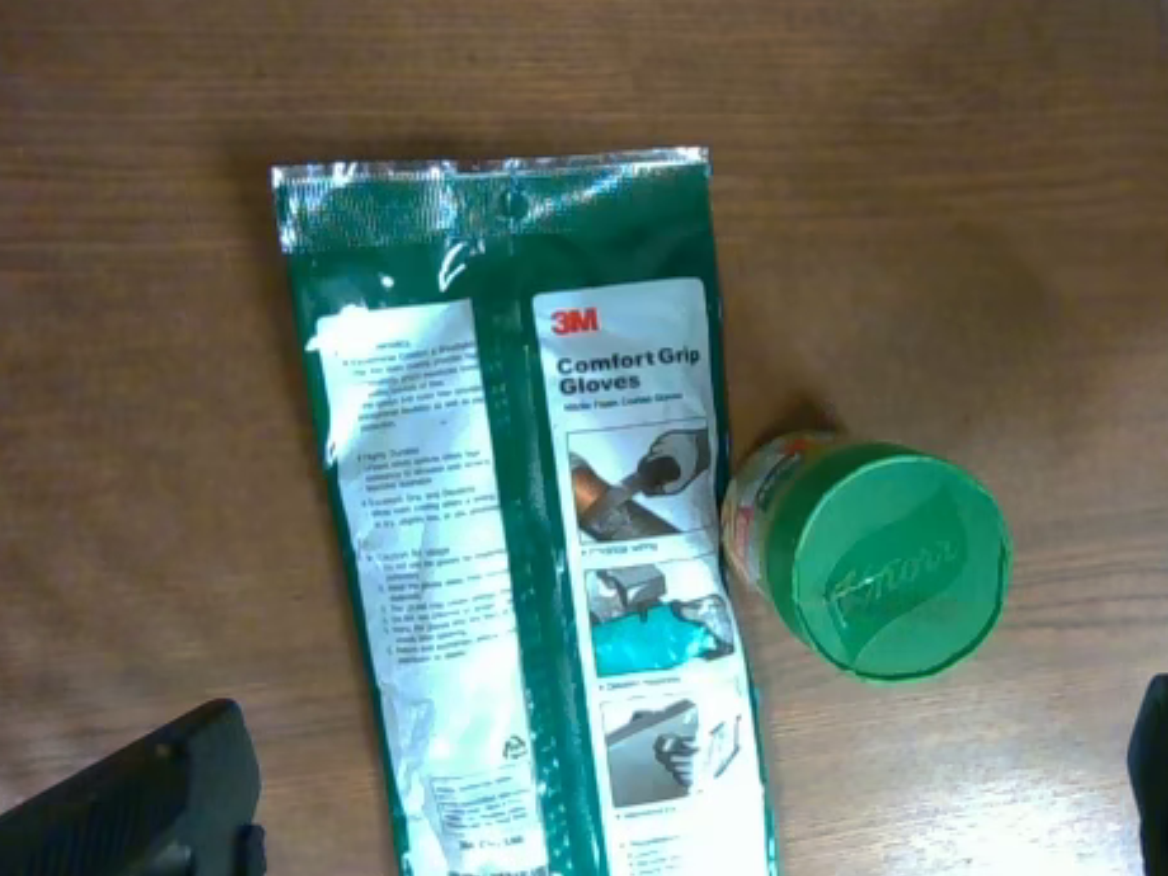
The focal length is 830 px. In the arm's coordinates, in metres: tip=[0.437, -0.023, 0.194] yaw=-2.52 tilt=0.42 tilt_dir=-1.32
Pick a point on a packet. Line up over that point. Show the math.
Packet: at (506, 280)
Where the gripper would land: (581, 512)
Gap right in the picture ≈ -0.025 m
Gap up in the picture ≈ 0.077 m
Picture right, in the arm's axes = (cos(yaw), sin(yaw)) = (cos(-2.52), sin(-2.52)) = (-0.813, -0.582)
Picture up, in the arm's axes = (-sin(yaw), cos(yaw)) = (0.582, -0.813)
Move = gap right × picture right + gap up × picture up = -0.025 × (-0.813, -0.582) + 0.077 × (0.582, -0.813) = (0.065, -0.048) m
Target = tip + move = (0.437, -0.023) + (0.065, -0.048) = (0.502, -0.071) m
Distance to move = √(0.065² + (-0.048)²) = 0.081 m
Lined up already (within 0.02 m)? 0.081 ≥ 0.02, so no
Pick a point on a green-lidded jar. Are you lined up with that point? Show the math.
Green-lidded jar: at (867, 537)
Where the gripper would land: (581, 512)
Gap right in the picture ≈ 0.074 m
Gap up in the picture ≈ 0.002 m
Picture right, in the arm's axes = (cos(yaw), sin(yaw)) = (cos(-2.52), sin(-2.52)) = (-0.813, -0.582)
Picture up, in the arm's axes = (-sin(yaw), cos(yaw)) = (0.582, -0.813)
Move = gap right × picture right + gap up × picture up = 0.074 × (-0.813, -0.582) + 0.002 × (0.582, -0.813) = (-0.059, -0.045) m
Target = tip + move = (0.437, -0.023) + (-0.059, -0.045) = (0.378, -0.068) m
Distance to move = √((-0.059)² + (-0.045)²) = 0.074 m
Lined up (within 0.02 m)? 0.074 ≥ 0.02, so no
